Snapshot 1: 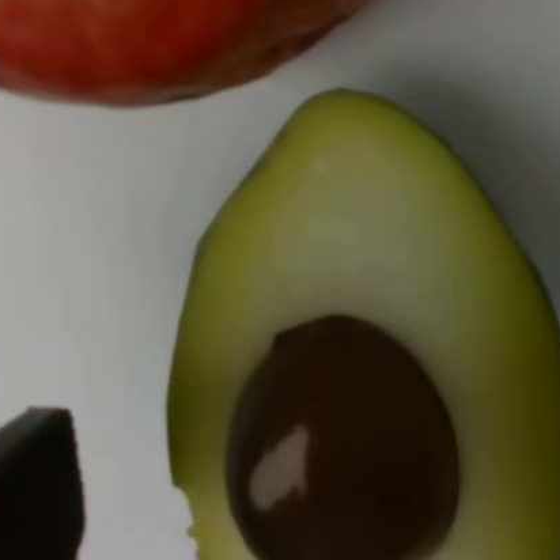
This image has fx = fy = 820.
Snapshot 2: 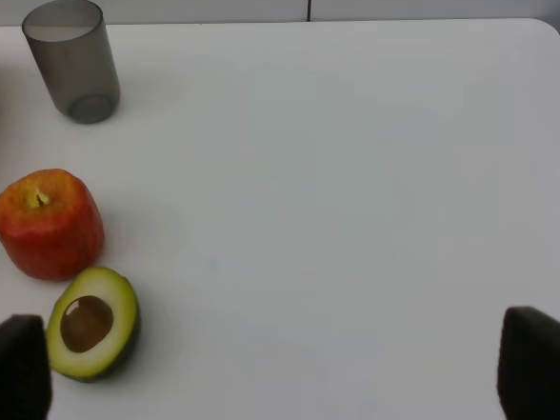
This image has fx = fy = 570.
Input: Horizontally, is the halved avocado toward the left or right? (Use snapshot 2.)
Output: left
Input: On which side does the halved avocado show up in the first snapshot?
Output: right
